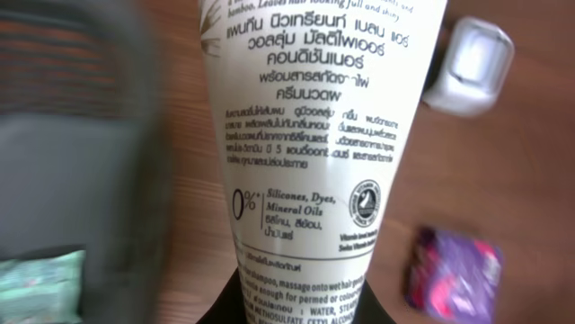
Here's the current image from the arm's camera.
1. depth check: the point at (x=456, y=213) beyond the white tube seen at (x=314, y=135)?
yes
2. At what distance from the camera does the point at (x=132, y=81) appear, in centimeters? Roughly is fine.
43 centimeters
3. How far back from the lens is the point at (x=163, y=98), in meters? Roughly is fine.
0.43 meters
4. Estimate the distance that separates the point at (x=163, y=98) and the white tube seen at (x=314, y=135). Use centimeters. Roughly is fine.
44 centimeters
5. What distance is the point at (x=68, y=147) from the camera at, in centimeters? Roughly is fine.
38 centimeters
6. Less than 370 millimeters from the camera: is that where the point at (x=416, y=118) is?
no
